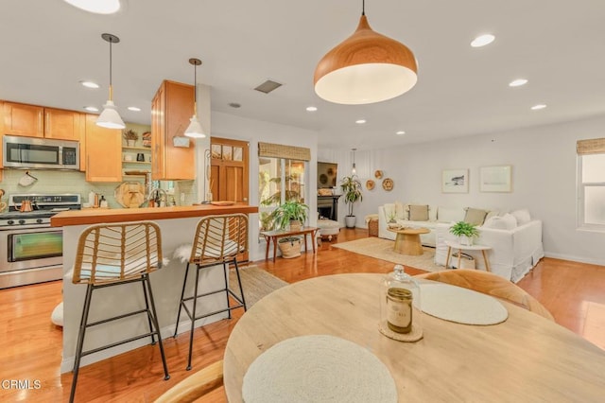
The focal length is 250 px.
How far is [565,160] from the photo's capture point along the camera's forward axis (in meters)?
4.51

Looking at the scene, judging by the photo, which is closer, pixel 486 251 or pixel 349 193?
pixel 486 251

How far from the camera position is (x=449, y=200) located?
6059 mm

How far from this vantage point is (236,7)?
1698 millimetres

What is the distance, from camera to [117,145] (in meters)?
4.16

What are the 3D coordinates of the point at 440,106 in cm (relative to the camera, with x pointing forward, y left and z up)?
(372, -204, 140)

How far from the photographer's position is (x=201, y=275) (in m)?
2.32

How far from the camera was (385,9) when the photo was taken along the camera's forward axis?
172 centimetres

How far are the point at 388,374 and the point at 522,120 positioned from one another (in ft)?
18.2

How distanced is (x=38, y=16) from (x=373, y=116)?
3.98 meters

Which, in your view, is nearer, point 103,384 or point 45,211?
point 103,384

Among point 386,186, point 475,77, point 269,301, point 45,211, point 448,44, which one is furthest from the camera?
point 386,186

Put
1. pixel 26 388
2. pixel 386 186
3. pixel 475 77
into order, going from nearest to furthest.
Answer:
1. pixel 26 388
2. pixel 475 77
3. pixel 386 186

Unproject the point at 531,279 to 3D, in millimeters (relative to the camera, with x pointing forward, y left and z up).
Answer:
(3559, -3230, -1099)

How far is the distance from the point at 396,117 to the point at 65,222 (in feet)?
14.6

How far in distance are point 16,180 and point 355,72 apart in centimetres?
507

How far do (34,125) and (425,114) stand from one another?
5.84m

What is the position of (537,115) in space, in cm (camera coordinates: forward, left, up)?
(414, -386, 140)

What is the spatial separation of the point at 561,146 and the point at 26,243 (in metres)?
8.44

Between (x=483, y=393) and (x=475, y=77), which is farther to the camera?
(x=475, y=77)

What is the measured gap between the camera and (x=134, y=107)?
3721 mm

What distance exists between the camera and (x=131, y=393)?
1588mm

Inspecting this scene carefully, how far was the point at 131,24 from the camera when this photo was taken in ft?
6.12
